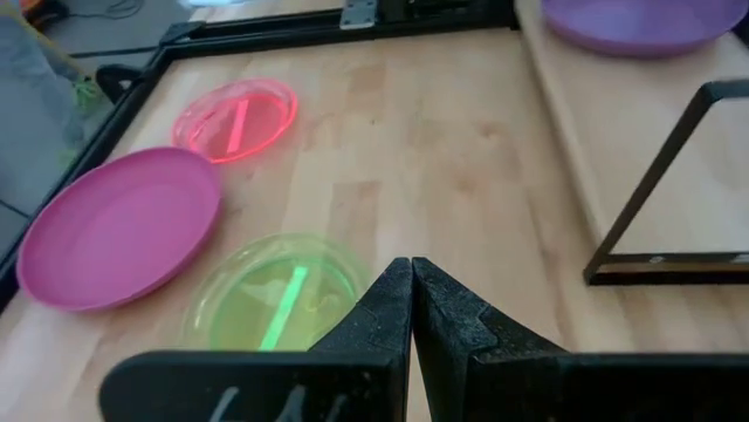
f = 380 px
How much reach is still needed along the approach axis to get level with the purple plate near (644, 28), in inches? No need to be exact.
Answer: 13 in
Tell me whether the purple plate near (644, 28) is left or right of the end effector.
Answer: right
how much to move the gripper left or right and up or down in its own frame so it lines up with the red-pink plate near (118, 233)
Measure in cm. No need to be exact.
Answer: left: 28 cm; down: 9 cm
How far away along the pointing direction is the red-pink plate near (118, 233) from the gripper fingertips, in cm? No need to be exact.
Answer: 26 cm
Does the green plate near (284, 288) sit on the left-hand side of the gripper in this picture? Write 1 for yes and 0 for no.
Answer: 1
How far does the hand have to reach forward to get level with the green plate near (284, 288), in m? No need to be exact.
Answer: 0.19 m
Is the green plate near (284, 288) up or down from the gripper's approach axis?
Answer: down
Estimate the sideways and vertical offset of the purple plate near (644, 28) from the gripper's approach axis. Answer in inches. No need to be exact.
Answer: right: 10 in; up: 4 in
